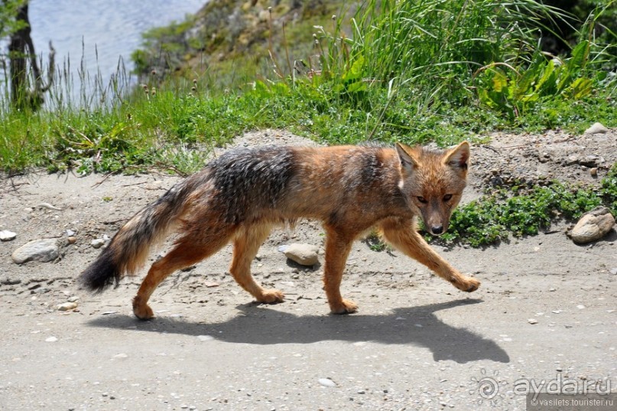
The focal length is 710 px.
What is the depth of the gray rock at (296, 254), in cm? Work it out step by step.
Endpoints: (278, 250), (319, 251)
True size ≈ 40.5 cm
Apparent size = √((319 - 278)² + (251 - 250)²) = 41 px
Depth = focal length · true size / apparent size = 710 · 40.5 / 41 = 701.3 cm
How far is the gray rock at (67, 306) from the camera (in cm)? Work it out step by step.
Endpoints: (57, 308), (77, 304)
True size ≈ 18.8 cm
Apparent size = √((77 - 57)² + (308 - 304)²) = 20 px
Depth = focal length · true size / apparent size = 710 · 18.8 / 20 = 667.4 cm
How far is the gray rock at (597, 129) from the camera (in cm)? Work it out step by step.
Endpoints: (584, 132), (608, 130)
True size ≈ 28.2 cm
Apparent size = √((608 - 584)² + (132 - 130)²) = 24 px
Depth = focal length · true size / apparent size = 710 · 28.2 / 24 = 834.2 cm
